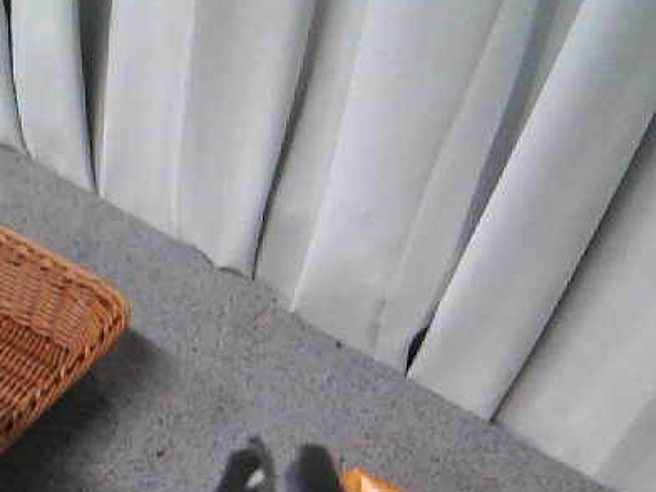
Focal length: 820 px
Operator: Using depth, how far is the spot at 452,451 from the spot at 491,270? [cm]
Robot: 15.4 centimetres
Operator: How far does the spot at 116,164 lie from the point of view of this shot? [cm]
Robot: 73.2 centimetres
Operator: Tell me the distance from the viewpoint to the spot at 394,353. [cm]
Robot: 67.3 centimetres
Operator: How far off is the spot at 69,191 from whoever took this picture? [cm]
Robot: 77.1 centimetres
Operator: Is distance camera to the spot at 491,270 smaller than 80 centimetres? Answer yes or no.
Robot: yes
Operator: Compute the depth of the spot at 583,462 in camera coordinates. [cm]
Robot: 64.6 centimetres
Operator: How far is the spot at 566,81 from me, looking through this camera? [cm]
Robot: 48.3 centimetres
Operator: What is the distance between the camera and the spot at 452,451? [cm]
Robot: 63.6 centimetres
